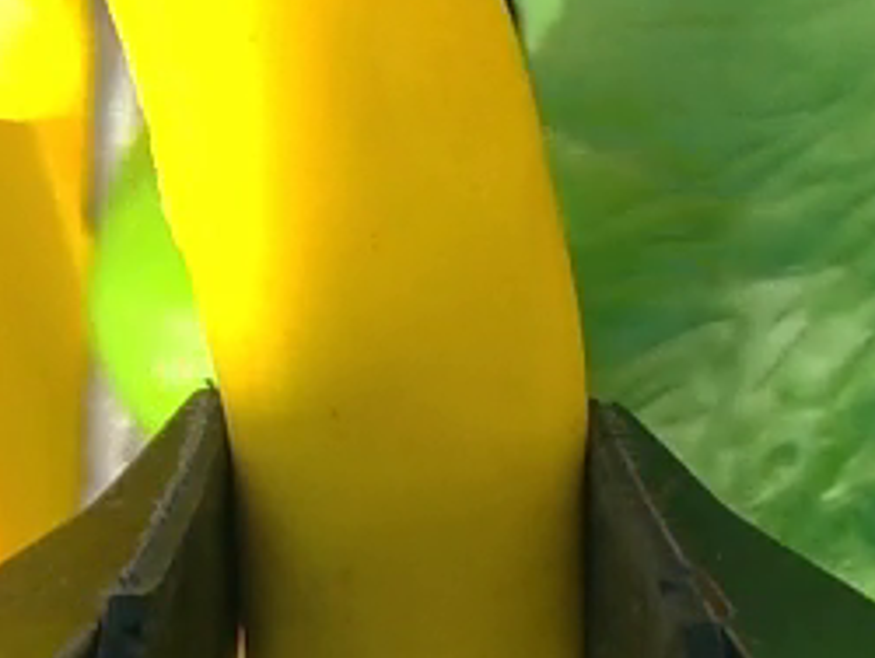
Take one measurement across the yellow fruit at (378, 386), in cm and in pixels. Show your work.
Actual size ~ 3.4 cm
Endpoints: (231, 419), (580, 341)
Size in pixels = sqrt((580 - 231)**2 + (419 - 341)**2) = 358 px
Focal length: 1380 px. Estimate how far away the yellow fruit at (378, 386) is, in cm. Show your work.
Depth = focal length * actual size / size in pixels = 1380 * 3.4 / 358 = 13.1 cm
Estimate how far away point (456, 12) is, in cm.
12.9
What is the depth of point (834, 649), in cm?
8.1
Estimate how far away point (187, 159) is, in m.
0.128
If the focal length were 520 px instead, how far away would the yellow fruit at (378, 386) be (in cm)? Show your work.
Depth = focal length * actual size / size in pixels = 520 * 3.4 / 358 = 4.9 cm
